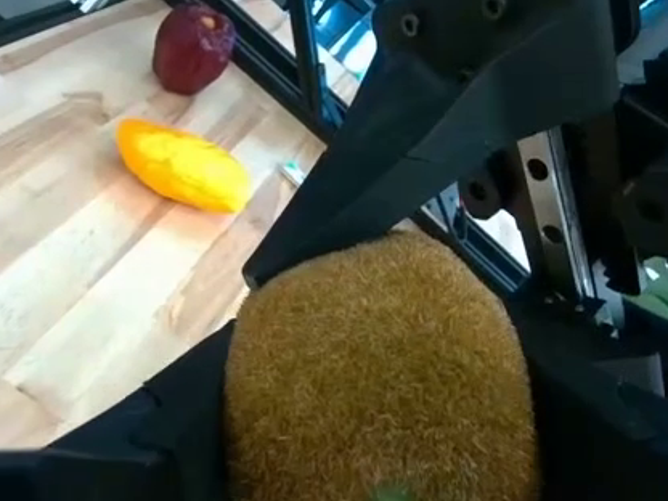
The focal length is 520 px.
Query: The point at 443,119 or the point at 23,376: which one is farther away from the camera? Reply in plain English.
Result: It's the point at 23,376.
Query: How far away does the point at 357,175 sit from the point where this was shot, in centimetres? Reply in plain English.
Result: It's about 10.0 cm away.
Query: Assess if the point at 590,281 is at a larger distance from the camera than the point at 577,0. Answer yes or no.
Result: Yes.
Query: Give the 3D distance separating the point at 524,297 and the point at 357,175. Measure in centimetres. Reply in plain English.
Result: 8.4 cm or so.
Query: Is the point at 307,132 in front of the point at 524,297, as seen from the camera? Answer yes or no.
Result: No.
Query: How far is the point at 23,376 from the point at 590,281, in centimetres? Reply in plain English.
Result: It's about 30.6 cm.
